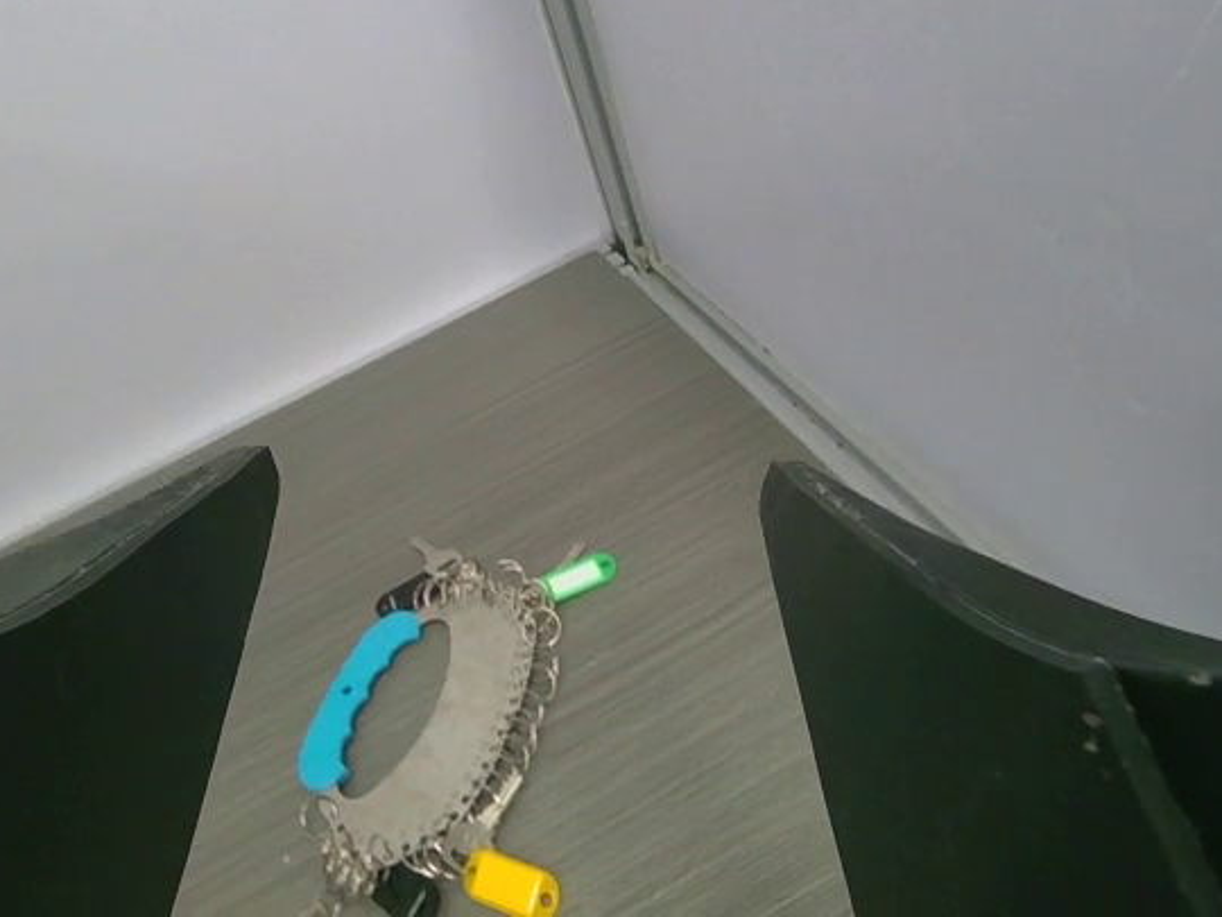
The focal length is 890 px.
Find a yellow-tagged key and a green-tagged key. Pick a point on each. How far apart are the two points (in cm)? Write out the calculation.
Yellow-tagged key: pixel (508, 884), depth ≈ 40.1 cm
Green-tagged key: pixel (573, 578), depth ≈ 52.9 cm
Difference in the image plane ≈ 11.6 cm
Depth difference = 52.9 − 40.1 = 12.8 cm
Distance = √(difference in the image plane² + depth difference²) = √(11.6² + 12.8²) = 17.3 cm
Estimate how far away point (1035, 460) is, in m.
0.405
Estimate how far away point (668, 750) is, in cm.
43.5
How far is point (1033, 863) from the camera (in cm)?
7.3
